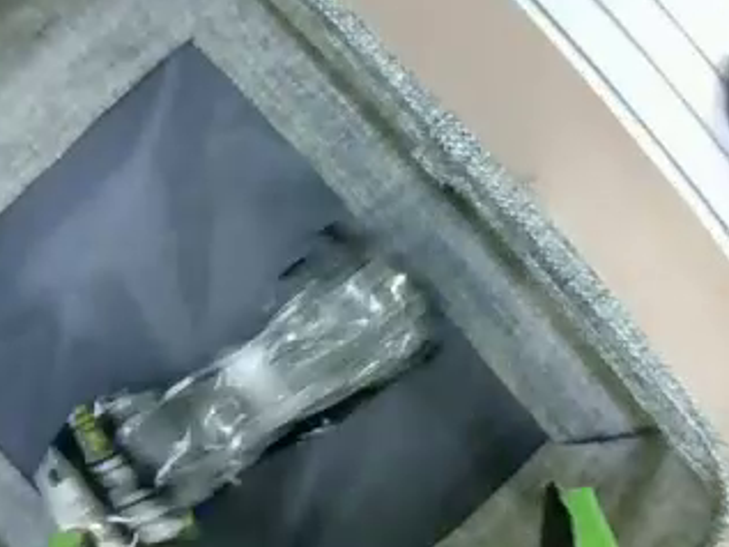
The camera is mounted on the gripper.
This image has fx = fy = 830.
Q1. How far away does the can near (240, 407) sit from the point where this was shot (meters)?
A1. It's 0.247 m away.

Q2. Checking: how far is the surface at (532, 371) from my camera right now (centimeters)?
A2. Looks like 30.0 cm.

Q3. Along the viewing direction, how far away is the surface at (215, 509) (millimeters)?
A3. The surface at (215, 509) sits about 298 mm away.

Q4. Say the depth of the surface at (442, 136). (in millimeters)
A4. It's about 231 mm away.

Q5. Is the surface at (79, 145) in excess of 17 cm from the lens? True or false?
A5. True

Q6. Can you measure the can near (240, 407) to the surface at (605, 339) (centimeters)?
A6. It's about 11.1 cm.

